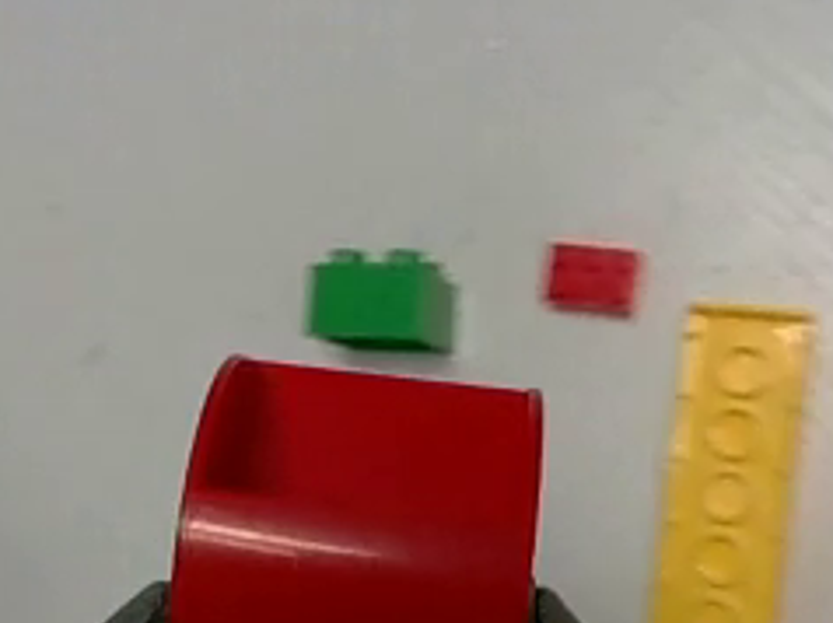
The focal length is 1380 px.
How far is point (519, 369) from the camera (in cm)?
37.5
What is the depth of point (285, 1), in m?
0.405
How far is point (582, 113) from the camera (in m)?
0.374
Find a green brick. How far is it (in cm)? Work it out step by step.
Pixel: (390, 302)
Endpoints: (309, 301), (453, 301)
Size in the image = 453 - 309 = 144 px
Actual size ≈ 3.8 cm
Depth = focal length × actual size / size in the image = 1380 × 3.8 / 144 = 36.4 cm
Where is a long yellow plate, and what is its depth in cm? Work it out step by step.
Pixel: (733, 460)
Endpoints: (668, 489), (789, 503)
Size in the image = √((789 - 668)² + (503 - 489)²) = 122 px
Actual size ≈ 3.0 cm
Depth = focal length × actual size / size in the image = 1380 × 3.0 / 122 = 33.9 cm
